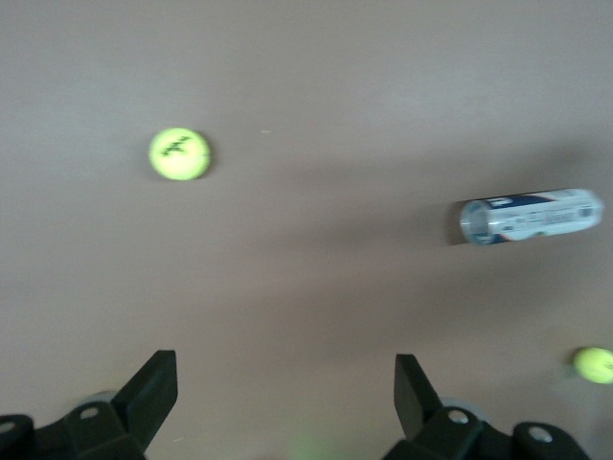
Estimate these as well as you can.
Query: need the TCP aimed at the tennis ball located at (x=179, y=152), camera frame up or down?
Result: Up.
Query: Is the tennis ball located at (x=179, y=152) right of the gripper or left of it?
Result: Left.
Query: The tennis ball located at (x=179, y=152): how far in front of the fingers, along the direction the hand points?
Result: 31.6cm.
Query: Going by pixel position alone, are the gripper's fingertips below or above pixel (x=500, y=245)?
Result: Below.
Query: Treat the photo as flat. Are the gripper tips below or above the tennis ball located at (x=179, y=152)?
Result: Below.
